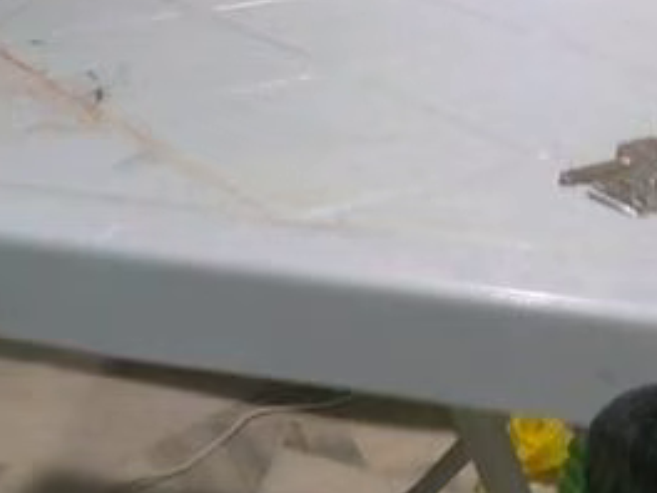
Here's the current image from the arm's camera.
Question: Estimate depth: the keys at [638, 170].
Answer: 35.2 centimeters

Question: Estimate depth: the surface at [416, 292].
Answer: 28.0 centimeters

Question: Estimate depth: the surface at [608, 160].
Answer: 36.0 centimeters

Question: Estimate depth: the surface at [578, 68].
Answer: 44.5 centimeters

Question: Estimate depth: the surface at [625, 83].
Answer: 43.1 centimeters

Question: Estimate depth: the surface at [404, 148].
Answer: 36.3 centimeters

